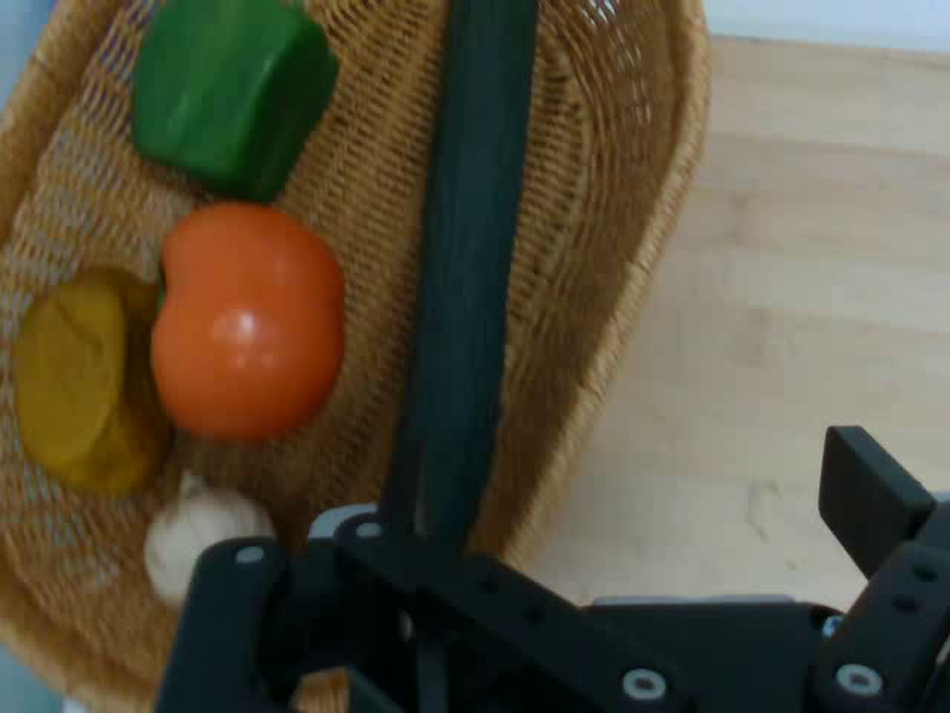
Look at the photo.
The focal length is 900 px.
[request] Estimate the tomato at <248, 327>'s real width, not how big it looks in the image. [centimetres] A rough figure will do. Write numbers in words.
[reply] Six centimetres
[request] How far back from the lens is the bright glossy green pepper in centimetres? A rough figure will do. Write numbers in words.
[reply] Thirty-five centimetres
